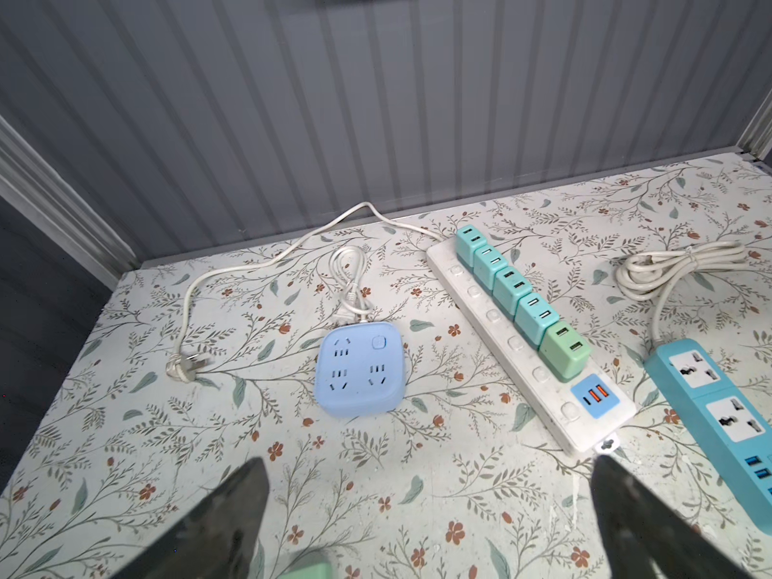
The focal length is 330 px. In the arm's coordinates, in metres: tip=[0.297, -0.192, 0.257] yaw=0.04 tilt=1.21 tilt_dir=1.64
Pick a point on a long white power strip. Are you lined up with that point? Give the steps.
Long white power strip: pixel (580, 433)
Going straight down, the gripper lands at: (448, 564)
Gap right in the picture ≈ 0.129 m
Gap up in the picture ≈ 0.086 m
Picture right, in the arm's axes = (cos(yaw), sin(yaw)) = (cos(0.04), sin(0.04)) = (0.999, 0.040)
Picture up, in the arm's axes = (-sin(yaw), cos(yaw)) = (-0.040, 0.999)
Move = gap right × picture right + gap up × picture up = 0.129 × (0.999, 0.040) + 0.086 × (-0.040, 0.999) = (0.125, 0.091) m
Target = tip + move = (0.297, -0.192) + (0.125, 0.091) = (0.422, -0.101) m
Distance to move = √(0.125² + 0.091²) = 0.155 m
Lined up (within 0.02 m)? 0.155 ≥ 0.02, so no
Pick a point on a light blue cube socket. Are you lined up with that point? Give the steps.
Light blue cube socket: pixel (490, 262)
Going straight down, the gripper lands at: (448, 564)
Gap right in the picture ≈ 0.065 m
Gap up in the picture ≈ 0.256 m
Picture right, in the arm's axes = (cos(yaw), sin(yaw)) = (cos(0.04), sin(0.04)) = (0.999, 0.040)
Picture up, in the arm's axes = (-sin(yaw), cos(yaw)) = (-0.040, 0.999)
Move = gap right × picture right + gap up × picture up = 0.065 × (0.999, 0.040) + 0.256 × (-0.040, 0.999) = (0.055, 0.258) m
Target = tip + move = (0.297, -0.192) + (0.055, 0.258) = (0.352, 0.066) m
Distance to move = √(0.055² + 0.258²) = 0.264 m
Lined up (within 0.02 m)? 0.264 ≥ 0.02, so no
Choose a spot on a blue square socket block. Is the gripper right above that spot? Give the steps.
Blue square socket block: pixel (535, 314)
Going straight down, the gripper lands at: (448, 564)
Gap right in the picture ≈ 0.101 m
Gap up in the picture ≈ 0.181 m
Picture right, in the arm's axes = (cos(yaw), sin(yaw)) = (cos(0.04), sin(0.04)) = (0.999, 0.040)
Picture up, in the arm's axes = (-sin(yaw), cos(yaw)) = (-0.040, 0.999)
Move = gap right × picture right + gap up × picture up = 0.101 × (0.999, 0.040) + 0.181 × (-0.040, 0.999) = (0.094, 0.185) m
Target = tip + move = (0.297, -0.192) + (0.094, 0.185) = (0.391, -0.007) m
Distance to move = √(0.094² + 0.185²) = 0.208 m
Lined up (within 0.02 m)? 0.208 ≥ 0.02, so no
